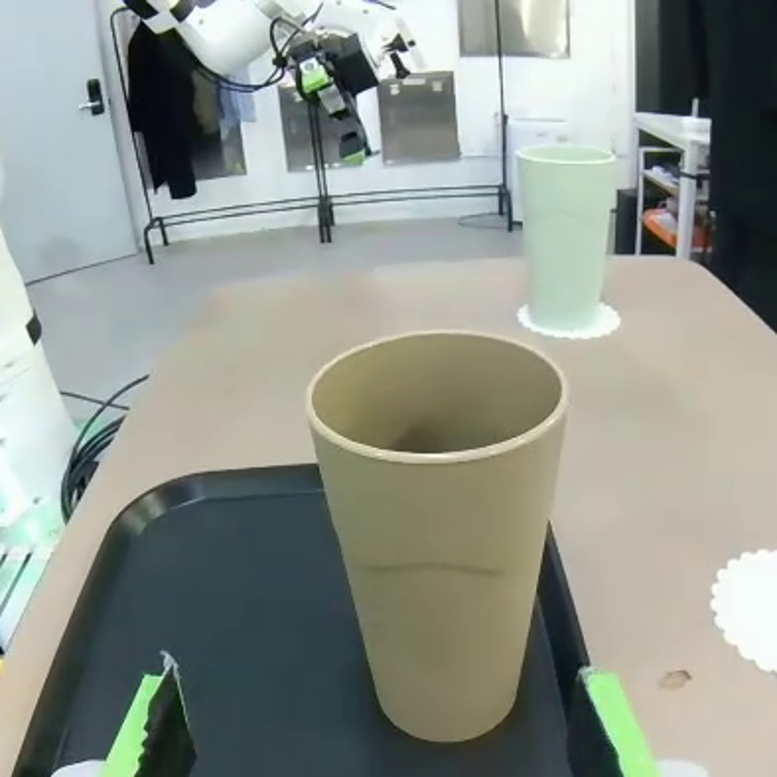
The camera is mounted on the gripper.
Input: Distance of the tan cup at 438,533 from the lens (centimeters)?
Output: 21.5 centimeters.
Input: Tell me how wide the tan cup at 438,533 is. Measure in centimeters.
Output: 7.1 centimeters.
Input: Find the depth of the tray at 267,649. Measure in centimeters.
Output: 34.9 centimeters.
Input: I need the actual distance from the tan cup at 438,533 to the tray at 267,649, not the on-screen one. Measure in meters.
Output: 0.166 meters.
